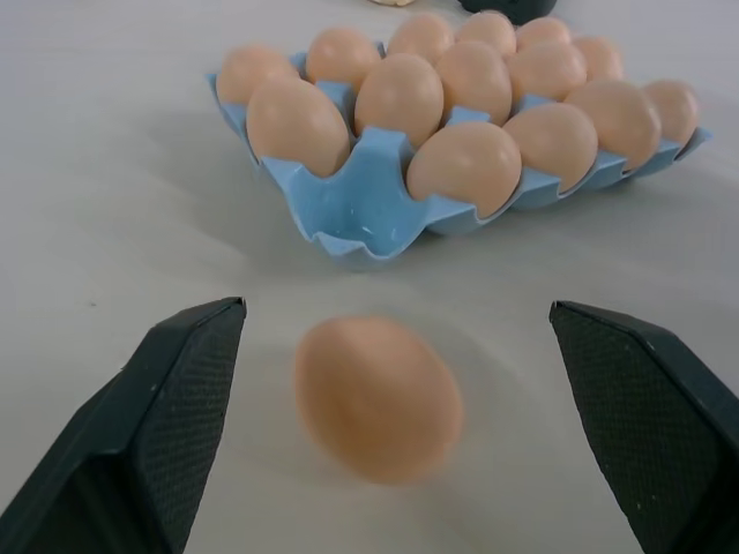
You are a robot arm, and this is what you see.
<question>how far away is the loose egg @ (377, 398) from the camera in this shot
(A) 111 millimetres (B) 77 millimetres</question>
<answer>A</answer>
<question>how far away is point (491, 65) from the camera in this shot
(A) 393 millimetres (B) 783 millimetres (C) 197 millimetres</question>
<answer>C</answer>
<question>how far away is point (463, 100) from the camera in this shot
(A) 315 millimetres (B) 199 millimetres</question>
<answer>B</answer>
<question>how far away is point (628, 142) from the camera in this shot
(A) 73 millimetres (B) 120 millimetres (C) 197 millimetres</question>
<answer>C</answer>
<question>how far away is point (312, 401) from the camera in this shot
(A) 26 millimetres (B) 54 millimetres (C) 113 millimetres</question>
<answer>C</answer>
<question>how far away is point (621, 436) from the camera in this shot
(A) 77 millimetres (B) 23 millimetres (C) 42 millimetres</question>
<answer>A</answer>
